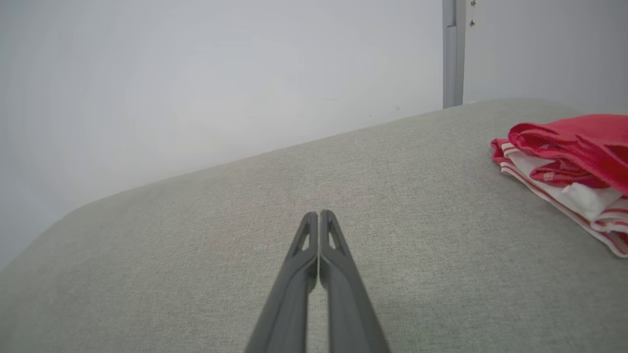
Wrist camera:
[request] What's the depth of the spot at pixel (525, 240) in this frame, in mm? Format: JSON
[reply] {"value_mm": 181}
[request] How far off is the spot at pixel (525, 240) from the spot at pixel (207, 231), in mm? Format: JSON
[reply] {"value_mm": 317}
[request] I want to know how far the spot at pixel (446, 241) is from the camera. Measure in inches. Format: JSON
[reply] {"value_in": 7.9}
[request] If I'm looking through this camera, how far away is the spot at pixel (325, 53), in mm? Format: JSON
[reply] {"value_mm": 522}
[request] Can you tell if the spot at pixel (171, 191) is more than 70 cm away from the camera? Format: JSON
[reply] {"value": false}
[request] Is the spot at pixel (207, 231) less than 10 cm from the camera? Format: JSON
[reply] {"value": false}
